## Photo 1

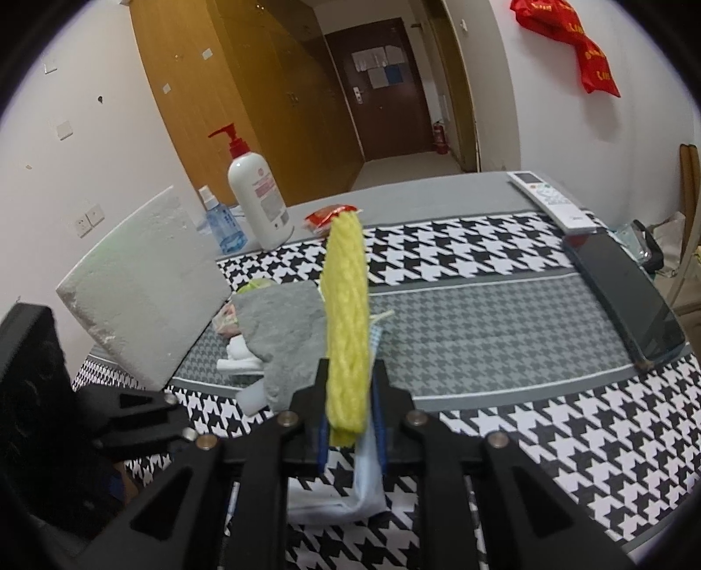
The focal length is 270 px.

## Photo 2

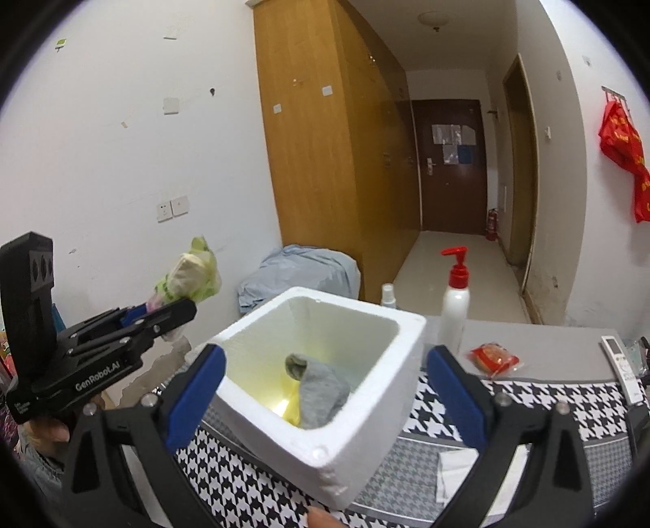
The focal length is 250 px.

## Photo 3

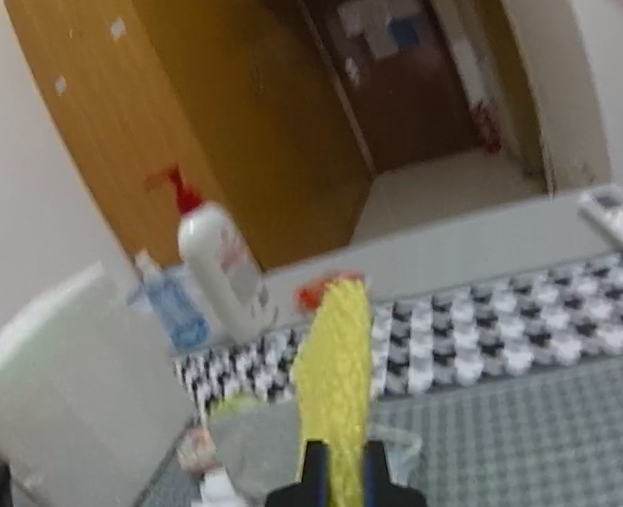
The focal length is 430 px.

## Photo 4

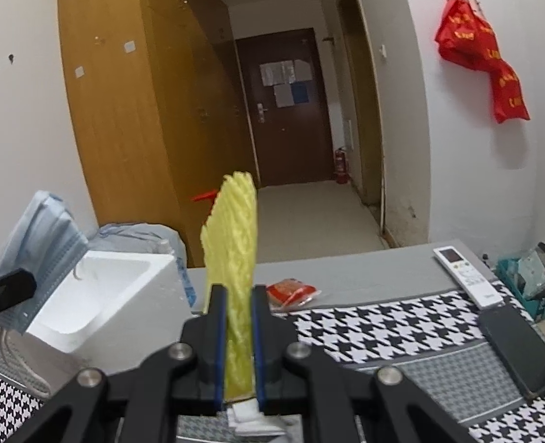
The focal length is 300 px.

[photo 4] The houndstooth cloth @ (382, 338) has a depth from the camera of thirty-seven centimetres.
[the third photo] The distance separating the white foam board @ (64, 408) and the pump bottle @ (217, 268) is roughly twenty centimetres.
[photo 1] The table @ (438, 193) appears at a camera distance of thirty-eight centimetres.
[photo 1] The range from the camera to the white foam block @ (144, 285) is twenty-one centimetres.
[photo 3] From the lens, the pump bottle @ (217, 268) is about forty-one centimetres away.
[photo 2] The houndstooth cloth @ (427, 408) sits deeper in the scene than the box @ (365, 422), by fifteen centimetres.
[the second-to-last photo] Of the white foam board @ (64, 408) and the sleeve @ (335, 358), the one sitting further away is the white foam board.
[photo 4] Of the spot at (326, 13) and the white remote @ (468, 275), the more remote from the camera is the spot at (326, 13).
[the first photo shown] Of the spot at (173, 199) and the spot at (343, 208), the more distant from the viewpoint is the spot at (343, 208).
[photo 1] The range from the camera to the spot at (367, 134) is three hundred twenty-three centimetres.
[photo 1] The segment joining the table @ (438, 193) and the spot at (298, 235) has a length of twenty-two centimetres.
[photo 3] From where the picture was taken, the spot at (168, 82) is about one hundred thirty-seven centimetres away.
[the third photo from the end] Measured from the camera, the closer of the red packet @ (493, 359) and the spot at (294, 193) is the red packet @ (493, 359).
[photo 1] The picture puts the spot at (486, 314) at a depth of nineteen centimetres.
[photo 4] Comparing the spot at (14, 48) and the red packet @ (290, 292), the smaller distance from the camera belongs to the red packet @ (290, 292).
